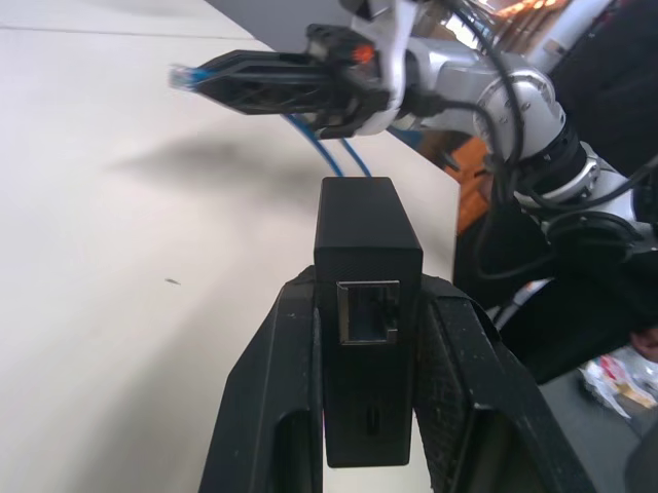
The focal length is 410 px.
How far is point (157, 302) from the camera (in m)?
0.189
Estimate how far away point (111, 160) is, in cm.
24.5
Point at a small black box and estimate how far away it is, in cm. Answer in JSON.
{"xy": [368, 254], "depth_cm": 7.5}
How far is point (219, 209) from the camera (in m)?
0.264
